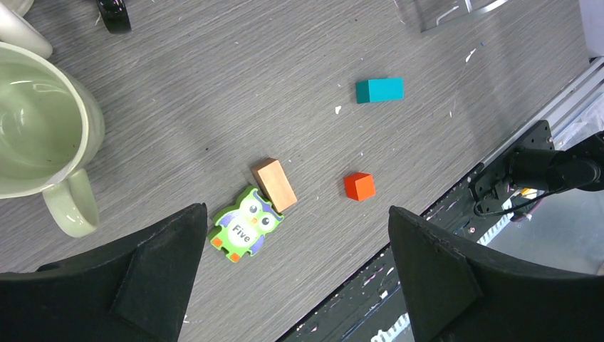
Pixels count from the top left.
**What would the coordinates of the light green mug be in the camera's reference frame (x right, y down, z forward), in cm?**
(-20.3, -4.6, 24.7)

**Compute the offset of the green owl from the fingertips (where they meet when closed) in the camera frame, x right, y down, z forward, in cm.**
(-4.9, 2.8, 16.1)

